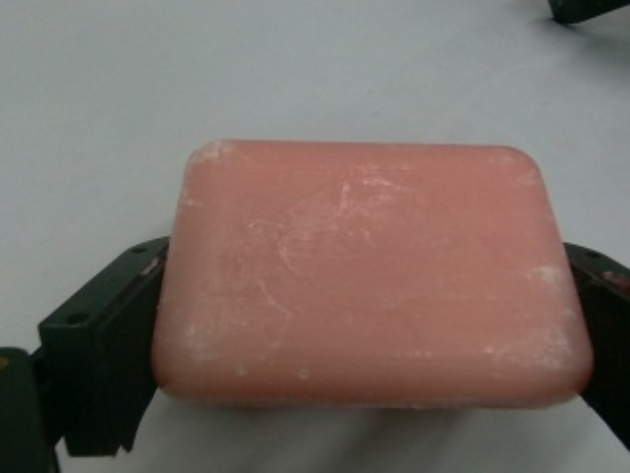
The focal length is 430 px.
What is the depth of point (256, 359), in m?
0.068
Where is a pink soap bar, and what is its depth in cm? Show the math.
Pixel: (369, 288)
Edge pixels: (165, 270), (571, 278)
Size in pixels = √((571 − 165)² + (278 − 270)²) = 406 px
Physical size ≈ 7.3 cm
Depth = focal length × physical size ÷ size in pixels = 430 × 7.3 ÷ 406 = 7.7 cm
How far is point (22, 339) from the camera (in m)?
0.109
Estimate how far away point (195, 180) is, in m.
0.085
